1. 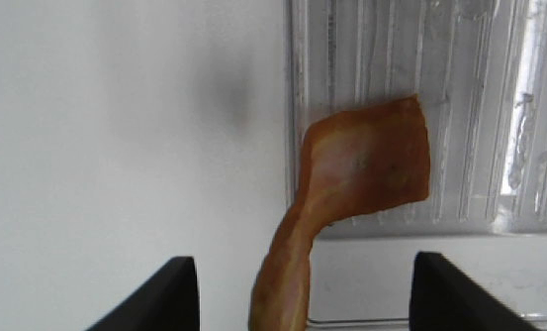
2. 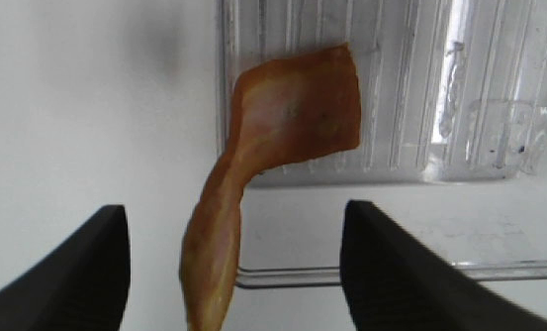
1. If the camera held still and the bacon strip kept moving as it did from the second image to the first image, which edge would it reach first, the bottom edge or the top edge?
The bottom edge
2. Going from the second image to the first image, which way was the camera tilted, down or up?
Up
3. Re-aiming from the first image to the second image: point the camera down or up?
Down
